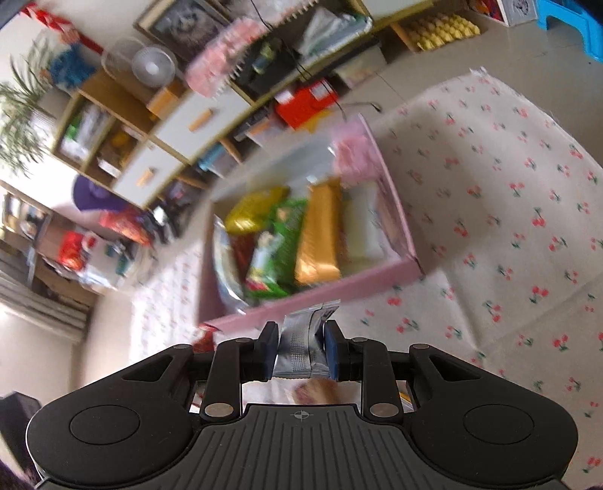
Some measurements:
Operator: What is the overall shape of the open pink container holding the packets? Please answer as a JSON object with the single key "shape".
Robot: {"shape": "rectangular"}
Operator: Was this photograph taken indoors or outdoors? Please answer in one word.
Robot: Indoors
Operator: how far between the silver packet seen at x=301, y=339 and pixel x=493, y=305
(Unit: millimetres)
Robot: 158 mm
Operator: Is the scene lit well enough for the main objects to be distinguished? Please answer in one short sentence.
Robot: Yes, the scene is lit well enough for the main objects to be distinguished.
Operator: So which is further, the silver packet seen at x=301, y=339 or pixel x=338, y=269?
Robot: Pixel x=338, y=269
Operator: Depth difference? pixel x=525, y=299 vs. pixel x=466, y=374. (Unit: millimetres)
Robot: 97 mm
